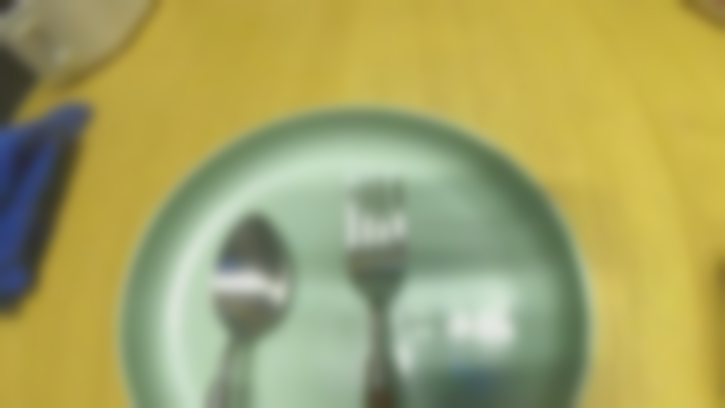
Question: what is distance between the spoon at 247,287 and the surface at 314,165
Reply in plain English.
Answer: Best guess: 7.5 centimeters.

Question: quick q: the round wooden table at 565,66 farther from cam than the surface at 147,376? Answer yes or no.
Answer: yes

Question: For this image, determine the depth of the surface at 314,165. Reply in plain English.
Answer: About 19.3 centimeters from the camera.

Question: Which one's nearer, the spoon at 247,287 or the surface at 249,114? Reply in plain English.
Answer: The spoon at 247,287 is in front.

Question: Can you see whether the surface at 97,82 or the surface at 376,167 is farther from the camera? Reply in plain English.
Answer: It would be the surface at 97,82.

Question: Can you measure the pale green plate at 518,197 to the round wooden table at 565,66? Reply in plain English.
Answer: Just about 14.6 centimeters.

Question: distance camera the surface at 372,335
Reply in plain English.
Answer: It's roughly 14.4 centimeters from the lens.

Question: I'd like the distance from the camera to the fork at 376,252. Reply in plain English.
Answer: Roughly 16.3 centimeters from the viewpoint.

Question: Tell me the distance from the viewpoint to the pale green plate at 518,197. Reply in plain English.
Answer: Looks like 15.3 centimeters.

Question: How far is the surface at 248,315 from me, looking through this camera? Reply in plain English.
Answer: It's 16.0 centimeters away.

